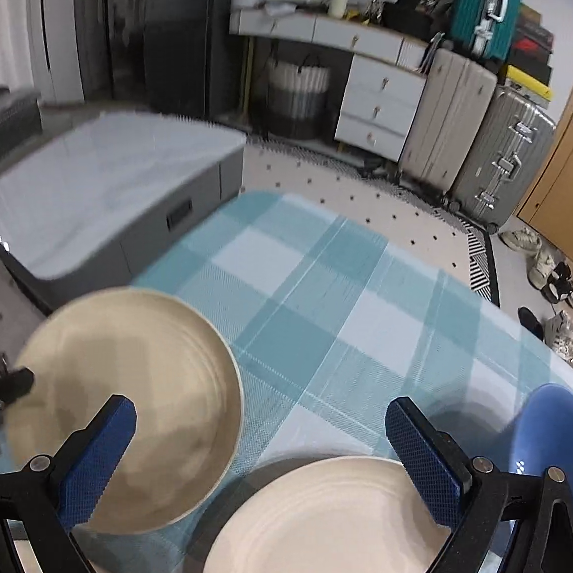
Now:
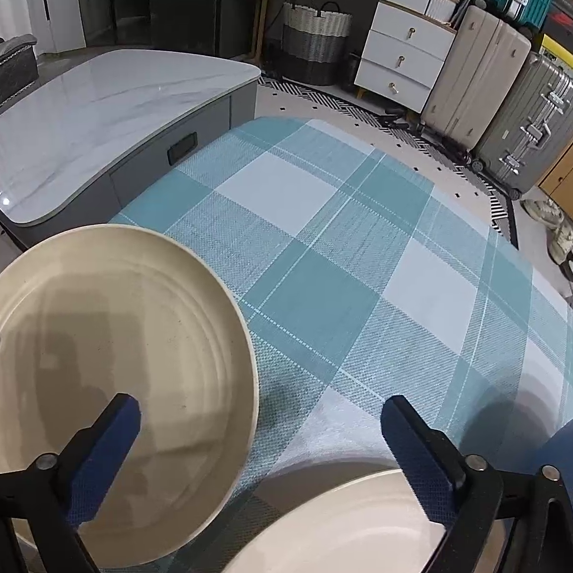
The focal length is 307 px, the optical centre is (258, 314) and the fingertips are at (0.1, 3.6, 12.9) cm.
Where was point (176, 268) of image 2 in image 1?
[183, 321]
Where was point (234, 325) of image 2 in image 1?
[226, 360]
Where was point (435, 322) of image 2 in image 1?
[383, 353]
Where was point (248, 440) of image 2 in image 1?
[235, 444]
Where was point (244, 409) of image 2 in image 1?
[232, 422]
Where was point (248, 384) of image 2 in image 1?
[236, 403]
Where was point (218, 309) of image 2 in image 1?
[215, 348]
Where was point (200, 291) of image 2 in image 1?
[201, 337]
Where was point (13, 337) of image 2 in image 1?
[47, 379]
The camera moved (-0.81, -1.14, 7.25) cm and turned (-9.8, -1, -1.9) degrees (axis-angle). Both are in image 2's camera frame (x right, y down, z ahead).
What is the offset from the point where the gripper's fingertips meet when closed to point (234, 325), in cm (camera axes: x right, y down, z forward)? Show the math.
Same point in image 1: (226, 360)
Lens distortion: small
Without the rotation = (226, 360) rotated by (9.8, 1, 1.9) degrees = (231, 306)
Parallax in y = 306 - 325 = -19 px
Pixels from centre = 306 - 314 = -8 px
Depth = (focal length * move down - pixels from centre * move ahead) / parallax = (307 * (-1.14) - (-8) * 7.25) / (-19) = (-349.98 - (-58)) / (-19) = -291.98 / (-19) = 15.4 cm
Right of the camera = (x - centre x) * depth / focal length = (234 - 258) * 15.4 / 307 = -1.2 cm
Down from the camera = (y - centre y) * depth / focal length = (325 - 314) * 15.4 / 307 = 0.6 cm
Offset = (right, down, depth) - fingertips = (-1.2, 0.6, 15.4) - (0.1, 3.6, 12.9) = (-1.3, -3.0, 2.5) cm
Would closing now pinch that exact spot? no
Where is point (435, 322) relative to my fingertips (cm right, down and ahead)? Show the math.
Same point in image 1: (383, 353)
Lens distortion: too large to triangulate
Depth ~ 19.7 cm
Right of the camera ~ 12.9 cm
Down from the camera ~ 0.5 cm
Offset = (right, down, depth) - fingertips = (12.9, 0.5, 19.7) - (0.1, 3.6, 12.9) = (12.8, -3.1, 6.8) cm
Would closing now pinch that exact spot? no
